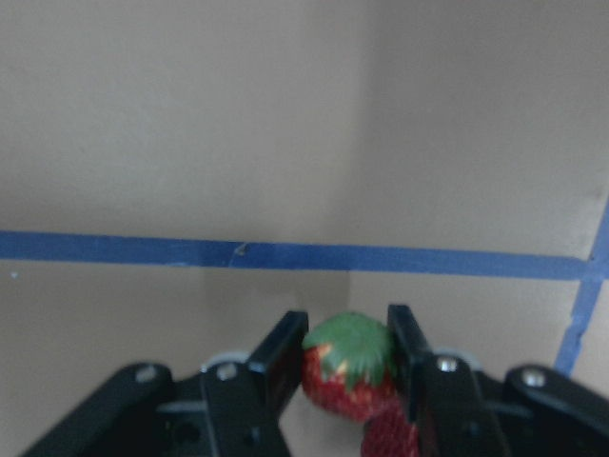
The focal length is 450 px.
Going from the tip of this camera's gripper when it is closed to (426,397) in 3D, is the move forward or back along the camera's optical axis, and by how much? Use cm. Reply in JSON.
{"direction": "back", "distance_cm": 5.8}

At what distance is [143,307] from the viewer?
0.507 ft

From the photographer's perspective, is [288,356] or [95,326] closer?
[288,356]

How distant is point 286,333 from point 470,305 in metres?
0.079

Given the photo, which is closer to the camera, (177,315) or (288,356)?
(288,356)

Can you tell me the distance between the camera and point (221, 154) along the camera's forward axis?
0.142 m

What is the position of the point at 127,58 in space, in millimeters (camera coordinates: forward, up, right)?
(130, 49, -54)

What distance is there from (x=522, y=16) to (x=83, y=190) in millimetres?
149

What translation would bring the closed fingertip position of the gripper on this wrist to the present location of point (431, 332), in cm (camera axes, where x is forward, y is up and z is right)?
(1.5, -0.3, 3.5)

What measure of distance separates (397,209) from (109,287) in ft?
0.334

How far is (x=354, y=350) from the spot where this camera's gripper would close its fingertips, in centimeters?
1.9

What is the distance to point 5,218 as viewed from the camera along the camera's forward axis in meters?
0.139

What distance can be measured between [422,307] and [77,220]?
12.5cm

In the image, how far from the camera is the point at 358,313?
0.156 m

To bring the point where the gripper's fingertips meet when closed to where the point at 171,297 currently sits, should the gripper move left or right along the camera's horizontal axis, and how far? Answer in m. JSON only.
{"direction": "left", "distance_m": 0.060}

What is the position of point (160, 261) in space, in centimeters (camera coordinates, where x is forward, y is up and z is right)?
(15.0, -1.1, -5.1)

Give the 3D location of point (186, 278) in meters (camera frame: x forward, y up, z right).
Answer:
(0.153, -0.018, -0.043)

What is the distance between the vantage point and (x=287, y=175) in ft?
0.481

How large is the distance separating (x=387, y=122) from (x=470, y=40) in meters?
0.036

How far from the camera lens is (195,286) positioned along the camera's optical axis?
155 mm

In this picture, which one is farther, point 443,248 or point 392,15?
point 443,248

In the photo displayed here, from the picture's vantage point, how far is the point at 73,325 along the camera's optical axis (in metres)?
0.153

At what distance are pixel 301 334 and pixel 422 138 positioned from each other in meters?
0.077

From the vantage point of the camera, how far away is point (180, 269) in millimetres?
152

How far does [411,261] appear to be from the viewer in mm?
163
